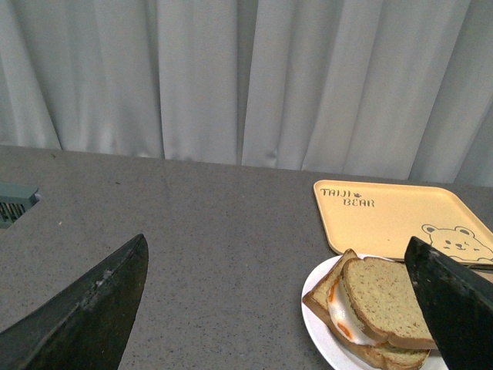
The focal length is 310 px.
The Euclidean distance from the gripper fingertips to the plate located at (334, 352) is thirty centimetres.
